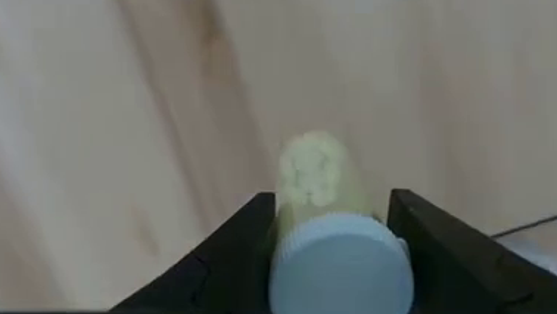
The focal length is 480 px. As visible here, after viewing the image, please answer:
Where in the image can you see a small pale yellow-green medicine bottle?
(323,210)

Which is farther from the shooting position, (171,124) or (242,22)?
(171,124)

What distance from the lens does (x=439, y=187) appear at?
0.177 meters

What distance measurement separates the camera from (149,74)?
0.198m

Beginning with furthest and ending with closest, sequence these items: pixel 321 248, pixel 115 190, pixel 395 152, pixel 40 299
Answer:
1. pixel 40 299
2. pixel 115 190
3. pixel 395 152
4. pixel 321 248

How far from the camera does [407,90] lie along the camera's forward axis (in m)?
0.162

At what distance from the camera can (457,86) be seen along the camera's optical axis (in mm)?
162

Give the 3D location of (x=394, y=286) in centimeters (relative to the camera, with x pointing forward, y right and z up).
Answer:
(8.4, 2.0, -2.2)

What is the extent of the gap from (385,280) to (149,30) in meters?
0.147

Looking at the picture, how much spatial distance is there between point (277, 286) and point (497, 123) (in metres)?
0.120

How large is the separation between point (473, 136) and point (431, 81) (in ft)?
0.089

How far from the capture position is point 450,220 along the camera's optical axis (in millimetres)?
88

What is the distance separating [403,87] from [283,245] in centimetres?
9.5

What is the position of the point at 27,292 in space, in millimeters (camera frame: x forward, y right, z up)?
(236, -122, -66)

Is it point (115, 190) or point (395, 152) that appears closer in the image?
point (395, 152)

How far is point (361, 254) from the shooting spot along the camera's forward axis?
0.082 meters

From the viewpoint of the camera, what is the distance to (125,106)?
0.203 meters

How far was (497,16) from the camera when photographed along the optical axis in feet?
0.504
